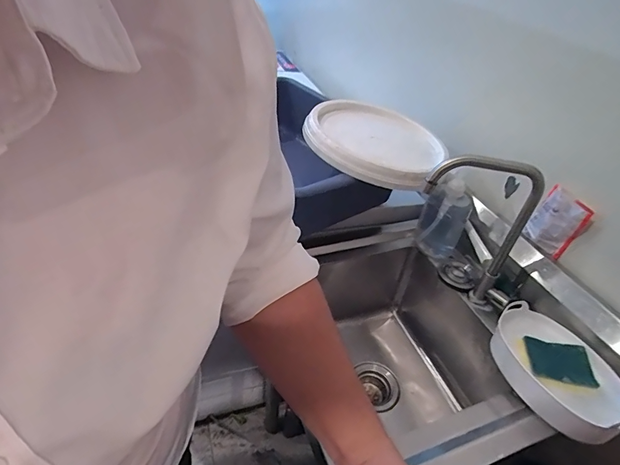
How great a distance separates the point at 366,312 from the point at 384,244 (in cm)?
27.2

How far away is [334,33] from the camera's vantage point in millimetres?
1239

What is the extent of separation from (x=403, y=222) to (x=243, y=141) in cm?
71.6

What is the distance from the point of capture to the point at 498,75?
677mm

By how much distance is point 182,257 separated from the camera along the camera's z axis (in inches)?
8.95

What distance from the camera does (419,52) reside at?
960 mm

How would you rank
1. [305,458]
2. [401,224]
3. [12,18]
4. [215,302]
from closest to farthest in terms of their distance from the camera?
[12,18] → [215,302] → [401,224] → [305,458]

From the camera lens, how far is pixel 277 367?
374mm

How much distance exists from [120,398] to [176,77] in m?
0.171

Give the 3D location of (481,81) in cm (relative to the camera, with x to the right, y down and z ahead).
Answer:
(33.1, -29.0, 74.9)

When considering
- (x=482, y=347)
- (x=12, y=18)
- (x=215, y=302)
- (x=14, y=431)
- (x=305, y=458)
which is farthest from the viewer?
(x=305, y=458)

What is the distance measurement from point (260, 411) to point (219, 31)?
52.68 inches

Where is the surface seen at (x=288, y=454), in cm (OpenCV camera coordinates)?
(-6.7, 69.6, 121.6)

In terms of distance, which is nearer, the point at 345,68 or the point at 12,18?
the point at 12,18

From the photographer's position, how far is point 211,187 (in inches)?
9.11

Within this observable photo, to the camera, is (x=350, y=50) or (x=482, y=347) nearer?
(x=482, y=347)

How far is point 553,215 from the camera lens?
671 millimetres

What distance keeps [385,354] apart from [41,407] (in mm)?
848

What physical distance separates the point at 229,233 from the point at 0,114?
14.7 cm

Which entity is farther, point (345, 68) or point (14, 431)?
point (345, 68)

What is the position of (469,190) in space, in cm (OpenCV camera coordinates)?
(34.9, -9.2, 84.9)

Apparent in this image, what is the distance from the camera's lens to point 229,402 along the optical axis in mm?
1262

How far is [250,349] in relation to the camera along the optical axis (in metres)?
0.381
